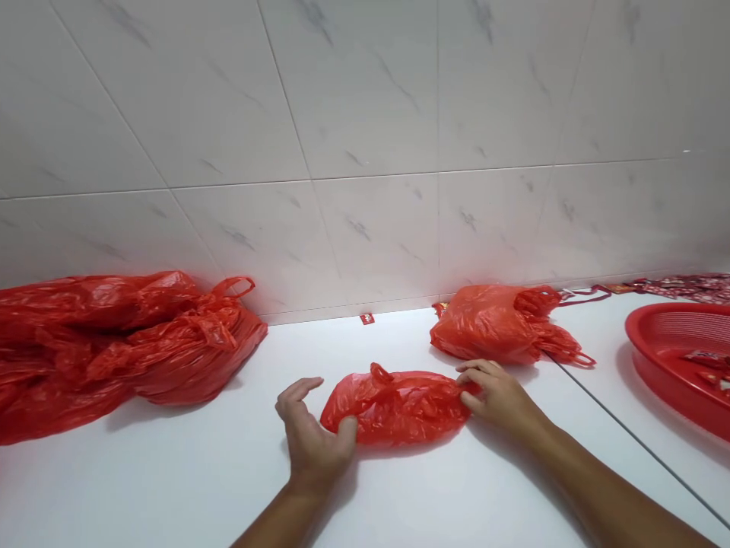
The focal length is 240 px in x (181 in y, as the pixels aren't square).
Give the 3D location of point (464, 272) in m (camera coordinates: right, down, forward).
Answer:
(0.272, -0.006, 0.619)

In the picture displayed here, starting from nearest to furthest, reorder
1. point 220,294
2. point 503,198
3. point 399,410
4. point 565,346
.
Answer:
point 399,410, point 565,346, point 503,198, point 220,294

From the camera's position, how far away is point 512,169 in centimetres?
46.0

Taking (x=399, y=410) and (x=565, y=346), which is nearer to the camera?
(x=399, y=410)

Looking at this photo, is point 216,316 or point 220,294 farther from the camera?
point 220,294

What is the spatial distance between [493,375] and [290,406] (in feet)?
0.897

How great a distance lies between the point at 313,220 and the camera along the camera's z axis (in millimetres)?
532

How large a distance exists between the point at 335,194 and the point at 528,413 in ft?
1.849

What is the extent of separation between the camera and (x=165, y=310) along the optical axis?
0.562 metres

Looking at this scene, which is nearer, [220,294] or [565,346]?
[565,346]

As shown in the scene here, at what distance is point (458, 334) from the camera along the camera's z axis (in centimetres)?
42.2

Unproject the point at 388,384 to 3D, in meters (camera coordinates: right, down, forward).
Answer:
(0.035, 0.207, 0.338)

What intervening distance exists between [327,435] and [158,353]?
13.02 inches

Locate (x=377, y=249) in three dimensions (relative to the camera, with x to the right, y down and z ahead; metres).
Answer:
(0.032, -0.077, 0.571)

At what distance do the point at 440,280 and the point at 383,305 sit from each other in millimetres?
192

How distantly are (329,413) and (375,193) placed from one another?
0.497 meters

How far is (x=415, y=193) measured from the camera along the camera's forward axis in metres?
0.490

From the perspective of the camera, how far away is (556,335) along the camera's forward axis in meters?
0.430

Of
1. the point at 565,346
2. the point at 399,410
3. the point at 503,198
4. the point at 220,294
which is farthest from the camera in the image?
the point at 220,294

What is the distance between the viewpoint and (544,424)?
26.6 cm

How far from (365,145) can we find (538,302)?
55.3 cm

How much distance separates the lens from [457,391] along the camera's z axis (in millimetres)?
352

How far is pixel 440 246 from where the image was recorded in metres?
0.567
